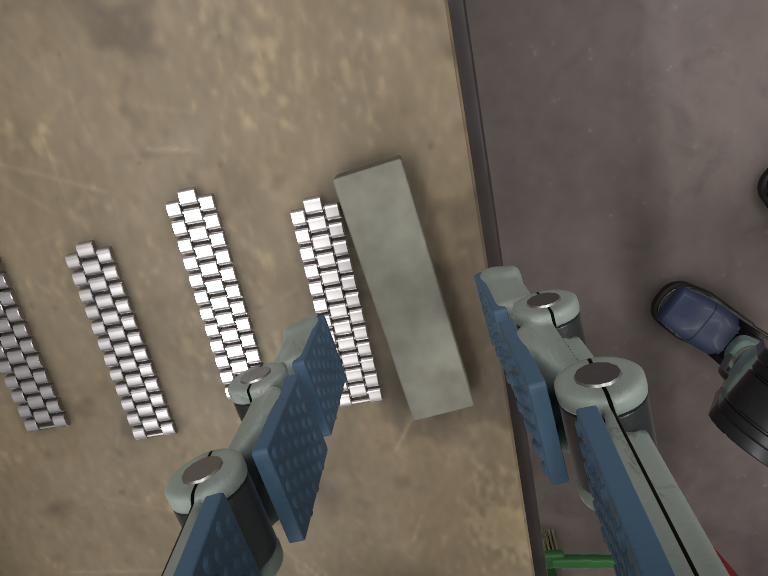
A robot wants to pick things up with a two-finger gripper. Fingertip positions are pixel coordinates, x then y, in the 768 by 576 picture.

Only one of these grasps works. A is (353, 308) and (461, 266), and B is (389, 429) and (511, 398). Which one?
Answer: A

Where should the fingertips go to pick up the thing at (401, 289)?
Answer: [[348, 307], [468, 273]]

